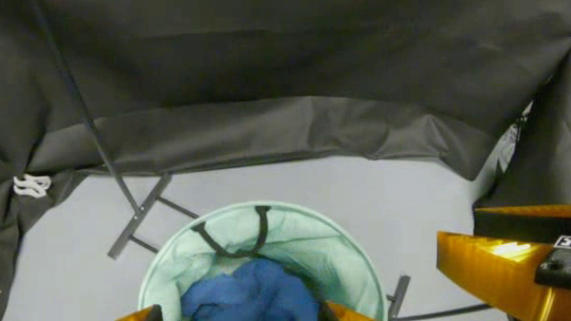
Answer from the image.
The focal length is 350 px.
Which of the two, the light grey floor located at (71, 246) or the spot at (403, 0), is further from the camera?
the light grey floor located at (71, 246)
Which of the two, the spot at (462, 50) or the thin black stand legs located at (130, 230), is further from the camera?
the thin black stand legs located at (130, 230)
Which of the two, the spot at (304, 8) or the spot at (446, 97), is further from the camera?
the spot at (446, 97)
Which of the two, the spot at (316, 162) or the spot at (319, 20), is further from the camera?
the spot at (316, 162)
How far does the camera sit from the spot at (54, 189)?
approx. 857 mm
